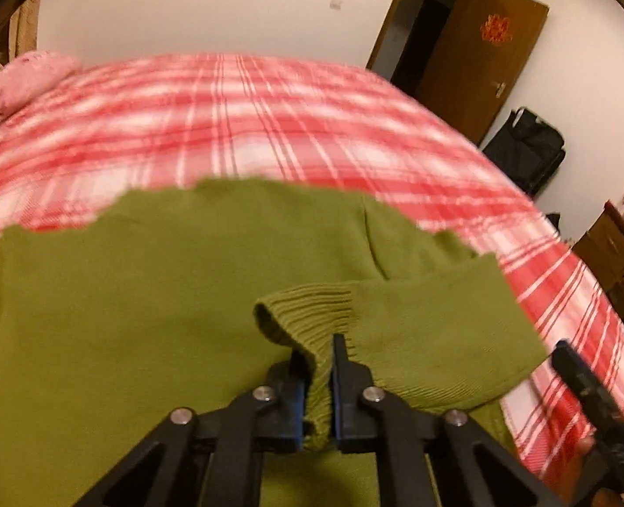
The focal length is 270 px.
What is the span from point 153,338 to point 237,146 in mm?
243

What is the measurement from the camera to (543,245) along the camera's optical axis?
1.244 ft

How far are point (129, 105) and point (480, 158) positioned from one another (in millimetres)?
833

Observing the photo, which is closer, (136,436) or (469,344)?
(136,436)

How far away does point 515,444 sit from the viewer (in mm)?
122

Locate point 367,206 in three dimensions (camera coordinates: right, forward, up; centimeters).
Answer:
(5.1, 24.2, 4.4)

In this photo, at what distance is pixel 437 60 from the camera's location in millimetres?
1962

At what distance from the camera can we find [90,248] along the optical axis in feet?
0.527

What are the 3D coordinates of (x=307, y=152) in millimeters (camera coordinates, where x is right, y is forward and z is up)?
(-6, 315, 125)

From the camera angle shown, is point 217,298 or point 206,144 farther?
point 206,144

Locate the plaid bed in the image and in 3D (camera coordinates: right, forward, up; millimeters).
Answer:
(283, 119), at (-44, 377, 207)

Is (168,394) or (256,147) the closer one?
(168,394)

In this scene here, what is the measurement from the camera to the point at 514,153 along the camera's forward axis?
1.498 metres

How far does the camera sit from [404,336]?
0.157 m

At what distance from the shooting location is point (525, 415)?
0.148 meters

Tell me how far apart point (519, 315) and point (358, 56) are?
2.302m

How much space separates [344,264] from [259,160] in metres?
0.164

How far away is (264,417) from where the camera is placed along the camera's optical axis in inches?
2.62
